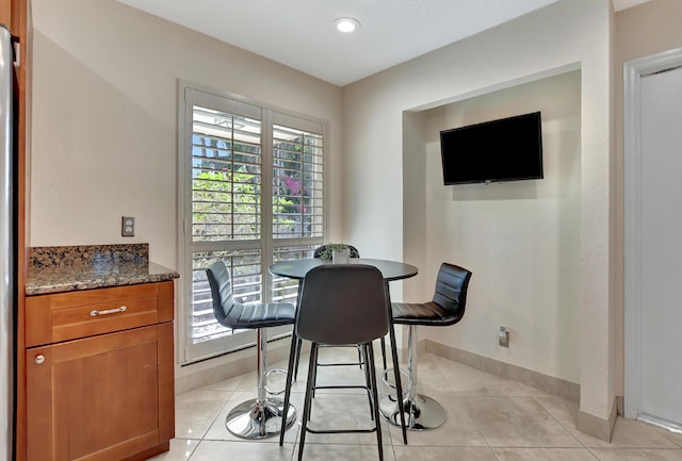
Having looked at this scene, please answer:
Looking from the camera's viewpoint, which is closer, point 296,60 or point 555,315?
point 555,315

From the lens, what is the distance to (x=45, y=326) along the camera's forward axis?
1417 millimetres

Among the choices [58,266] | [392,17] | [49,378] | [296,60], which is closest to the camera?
[49,378]

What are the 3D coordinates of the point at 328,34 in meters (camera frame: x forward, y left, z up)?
(2.48, 0.09, 1.44)

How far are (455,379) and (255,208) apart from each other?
2.12 metres

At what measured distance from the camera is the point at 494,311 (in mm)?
2771

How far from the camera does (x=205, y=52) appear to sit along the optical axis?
251 cm

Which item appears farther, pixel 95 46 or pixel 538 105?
pixel 538 105

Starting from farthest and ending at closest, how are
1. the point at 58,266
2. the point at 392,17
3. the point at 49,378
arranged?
1. the point at 392,17
2. the point at 58,266
3. the point at 49,378

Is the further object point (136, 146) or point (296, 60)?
point (296, 60)

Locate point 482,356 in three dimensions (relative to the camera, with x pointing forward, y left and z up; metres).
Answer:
(2.84, -1.19, -1.06)

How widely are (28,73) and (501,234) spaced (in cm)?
309

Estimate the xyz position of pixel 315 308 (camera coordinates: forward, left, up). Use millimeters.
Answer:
(1631, 121, -377)

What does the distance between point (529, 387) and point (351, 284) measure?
191 cm

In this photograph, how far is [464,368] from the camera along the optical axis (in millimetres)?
2863

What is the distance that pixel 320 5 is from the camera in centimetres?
215

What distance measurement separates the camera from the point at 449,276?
2.19m

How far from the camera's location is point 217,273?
202 cm

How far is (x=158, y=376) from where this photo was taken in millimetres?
1714

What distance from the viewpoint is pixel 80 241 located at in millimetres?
1993

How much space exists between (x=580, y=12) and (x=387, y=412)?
8.94 feet

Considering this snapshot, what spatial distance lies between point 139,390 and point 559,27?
315 centimetres

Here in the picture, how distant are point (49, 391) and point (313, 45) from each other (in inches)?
105
